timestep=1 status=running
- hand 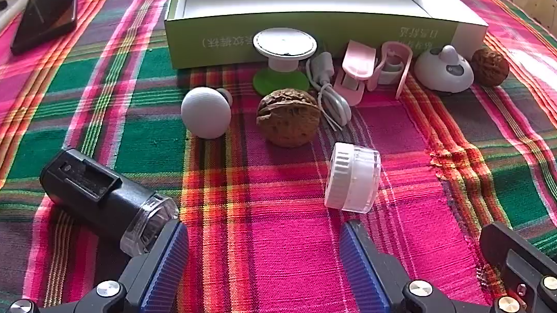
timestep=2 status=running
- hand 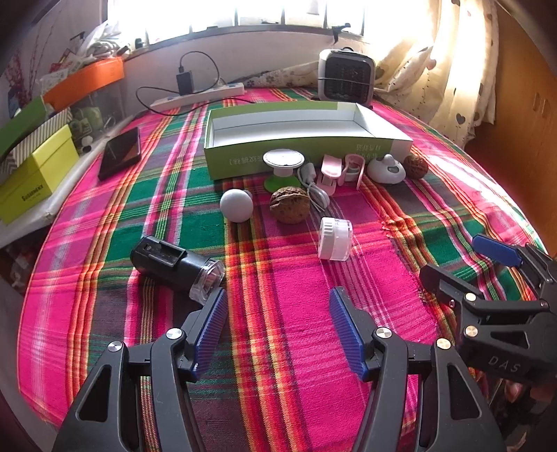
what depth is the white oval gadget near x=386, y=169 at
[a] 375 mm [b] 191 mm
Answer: [b] 191 mm
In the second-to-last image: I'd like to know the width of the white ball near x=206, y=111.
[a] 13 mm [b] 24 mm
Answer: [b] 24 mm
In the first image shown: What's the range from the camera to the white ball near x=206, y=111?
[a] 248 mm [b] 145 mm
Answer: [b] 145 mm
